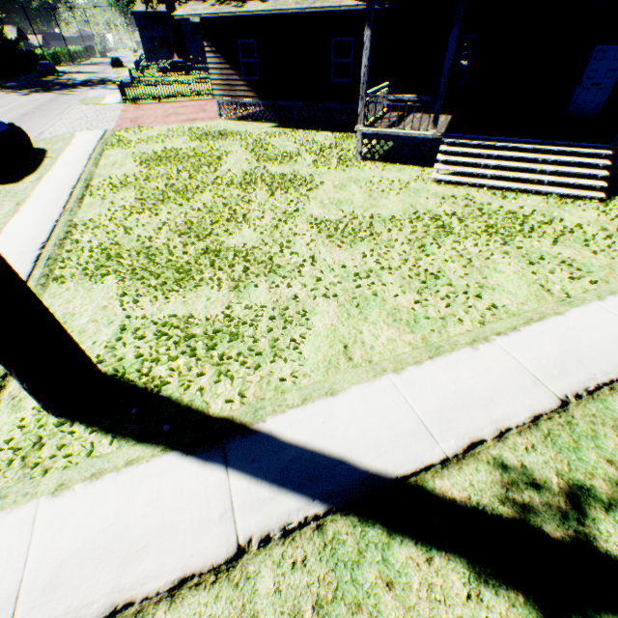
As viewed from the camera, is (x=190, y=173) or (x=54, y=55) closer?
(x=190, y=173)

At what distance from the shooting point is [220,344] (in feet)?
15.5

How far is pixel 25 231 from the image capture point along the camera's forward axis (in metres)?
7.53

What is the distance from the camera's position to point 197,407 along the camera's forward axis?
3.92 metres

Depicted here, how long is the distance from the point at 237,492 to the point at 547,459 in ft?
10.7

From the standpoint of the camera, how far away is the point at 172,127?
1625cm

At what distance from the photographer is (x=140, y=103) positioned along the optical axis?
23781 millimetres

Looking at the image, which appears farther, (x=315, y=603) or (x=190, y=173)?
(x=190, y=173)

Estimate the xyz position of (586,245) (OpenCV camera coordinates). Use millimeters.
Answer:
(6015, -1370, 6695)

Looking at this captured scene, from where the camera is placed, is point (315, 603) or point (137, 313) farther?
point (137, 313)

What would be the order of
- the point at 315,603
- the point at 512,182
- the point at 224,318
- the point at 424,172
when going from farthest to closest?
the point at 424,172 > the point at 512,182 > the point at 224,318 > the point at 315,603

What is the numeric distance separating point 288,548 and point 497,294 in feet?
16.8

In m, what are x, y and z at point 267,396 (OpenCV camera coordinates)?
(-0.54, 1.14, 4.03)

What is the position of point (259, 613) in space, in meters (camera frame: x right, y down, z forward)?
(-0.39, 2.39, 2.43)

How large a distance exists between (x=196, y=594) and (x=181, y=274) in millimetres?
4973

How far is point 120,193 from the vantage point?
9586mm

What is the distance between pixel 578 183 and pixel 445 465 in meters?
9.56

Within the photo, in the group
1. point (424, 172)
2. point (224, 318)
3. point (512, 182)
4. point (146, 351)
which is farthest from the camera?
point (424, 172)

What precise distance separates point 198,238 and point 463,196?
740 centimetres

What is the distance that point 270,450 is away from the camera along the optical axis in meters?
3.40

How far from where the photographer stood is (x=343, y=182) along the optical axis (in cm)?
1000

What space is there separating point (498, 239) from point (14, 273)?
819 cm

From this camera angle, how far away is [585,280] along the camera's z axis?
5.80m
